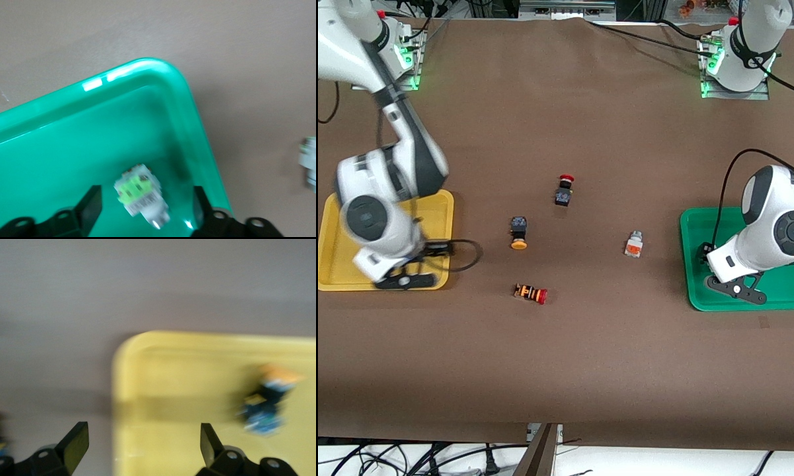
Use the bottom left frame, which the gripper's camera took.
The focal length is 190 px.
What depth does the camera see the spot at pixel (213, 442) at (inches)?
Roughly 4.7 inches from the viewpoint.

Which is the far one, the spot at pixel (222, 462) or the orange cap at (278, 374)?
The orange cap at (278, 374), by depth.

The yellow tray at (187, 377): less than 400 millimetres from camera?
yep

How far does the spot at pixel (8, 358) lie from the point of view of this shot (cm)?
Around 21.4 centimetres.

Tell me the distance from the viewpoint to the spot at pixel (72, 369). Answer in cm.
Its depth is about 22.1 centimetres.

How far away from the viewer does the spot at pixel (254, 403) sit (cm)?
The depth is 22.4 centimetres.

